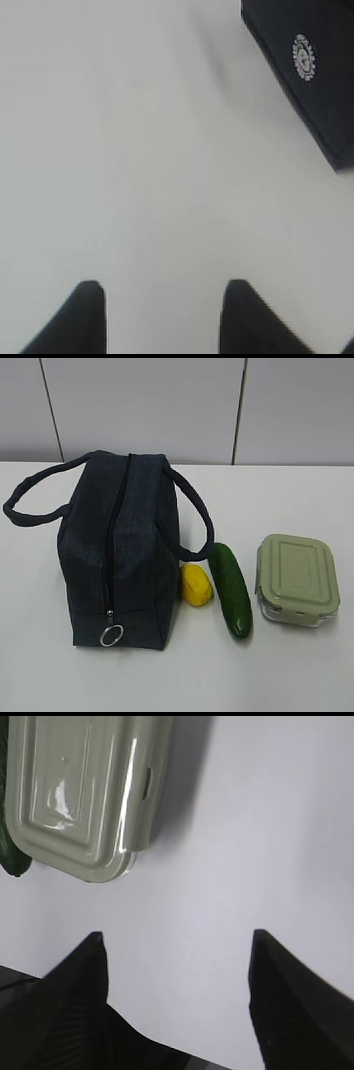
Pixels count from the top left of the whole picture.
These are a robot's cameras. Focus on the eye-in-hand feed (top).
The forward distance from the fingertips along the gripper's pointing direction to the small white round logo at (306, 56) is 32.3 cm.
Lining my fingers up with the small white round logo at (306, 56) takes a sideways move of 11.4 cm right.
